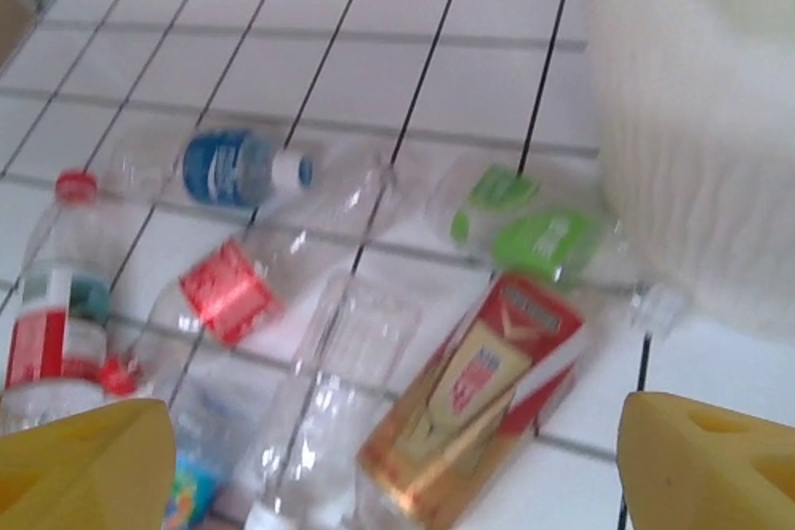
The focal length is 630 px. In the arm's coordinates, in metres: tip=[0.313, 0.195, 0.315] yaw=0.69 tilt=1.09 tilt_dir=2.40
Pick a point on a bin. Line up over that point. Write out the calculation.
Bin: pixel (749, 125)
Where the gripper would land: below the image
Offset right in the image ≈ 0.101 m
Offset up in the image ≈ 0.114 m
Image right, in the arm's axes = (cos(yaw), sin(yaw)) = (cos(0.69), sin(0.69)) = (0.771, 0.637)
Image up, in the arm's axes = (-sin(yaw), cos(yaw)) = (-0.637, 0.771)
Move = offset right × image right + offset up × image up = 0.101 × (0.771, 0.637) + 0.114 × (-0.637, 0.771) = (0.005, 0.152) m
New position = tip + move = (0.313, 0.195) + (0.005, 0.152) = (0.318, 0.347) m
Distance to move = √(0.005² + 0.152²) = 0.152 m
Lined up already (within 0.02 m)? 0.152 ≥ 0.02, so no
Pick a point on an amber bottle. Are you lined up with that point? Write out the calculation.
Amber bottle: pixel (485, 399)
Where the gripper would land: below the image
Offset right in the image ≈ -0.015 m
Offset up in the image ≈ 0.073 m
Image right, in the arm's axes = (cos(yaw), sin(yaw)) = (cos(0.69), sin(0.69)) = (0.771, 0.637)
Image up, in the arm's axes = (-sin(yaw), cos(yaw)) = (-0.637, 0.771)
Move = offset right × image right + offset up × image up = -0.015 × (0.771, 0.637) + 0.073 × (-0.637, 0.771) = (-0.058, 0.047) m
New position = tip + move = (0.313, 0.195) + (-0.058, 0.047) = (0.255, 0.242) m
Distance to move = √((-0.058)² + 0.047²) = 0.075 m
Lined up (within 0.02 m)? 0.075 ≥ 0.02, so no
